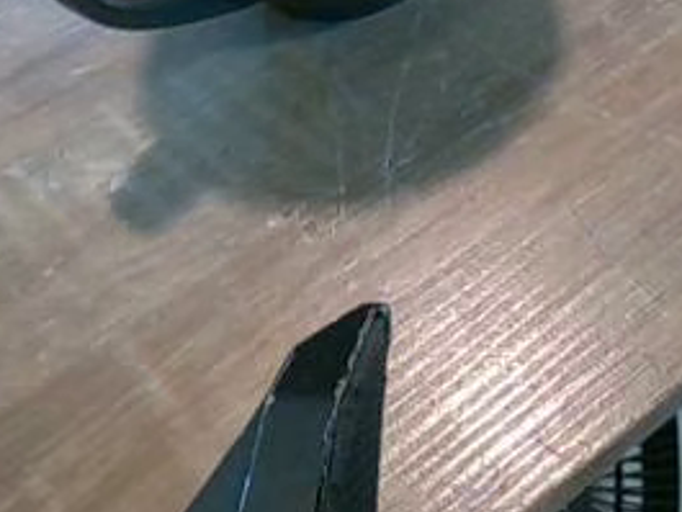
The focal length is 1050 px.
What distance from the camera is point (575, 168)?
0.203m

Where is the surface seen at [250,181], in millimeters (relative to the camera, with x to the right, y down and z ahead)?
(-18, -15, 216)

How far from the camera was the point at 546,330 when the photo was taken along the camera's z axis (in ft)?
0.604

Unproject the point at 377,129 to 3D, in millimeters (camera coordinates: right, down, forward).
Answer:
(8, -27, 218)

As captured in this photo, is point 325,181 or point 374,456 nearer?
point 374,456

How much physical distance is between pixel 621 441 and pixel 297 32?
0.396 ft

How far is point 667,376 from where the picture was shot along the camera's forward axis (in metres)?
0.175

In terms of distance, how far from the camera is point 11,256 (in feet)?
0.706

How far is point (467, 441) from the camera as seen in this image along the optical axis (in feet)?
0.574

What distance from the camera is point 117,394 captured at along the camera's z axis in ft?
0.629

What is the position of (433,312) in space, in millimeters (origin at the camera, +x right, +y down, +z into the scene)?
(17, 10, 190)

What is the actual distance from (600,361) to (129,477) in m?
0.082

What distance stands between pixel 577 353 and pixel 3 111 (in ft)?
0.459

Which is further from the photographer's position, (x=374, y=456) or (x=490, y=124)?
(x=490, y=124)

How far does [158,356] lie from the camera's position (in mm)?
195

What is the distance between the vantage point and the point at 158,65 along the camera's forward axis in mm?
241

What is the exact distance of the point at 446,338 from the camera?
0.187m

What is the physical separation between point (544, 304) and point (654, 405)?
0.027 meters

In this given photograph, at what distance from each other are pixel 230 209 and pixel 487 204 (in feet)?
0.169

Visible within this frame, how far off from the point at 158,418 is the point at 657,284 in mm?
92
